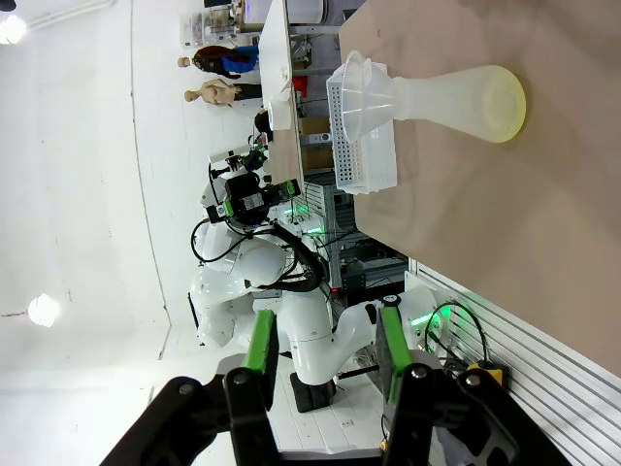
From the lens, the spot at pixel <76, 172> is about 367 cm away.
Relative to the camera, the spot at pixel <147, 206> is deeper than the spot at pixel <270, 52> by 210 cm.
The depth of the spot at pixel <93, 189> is 380 cm.
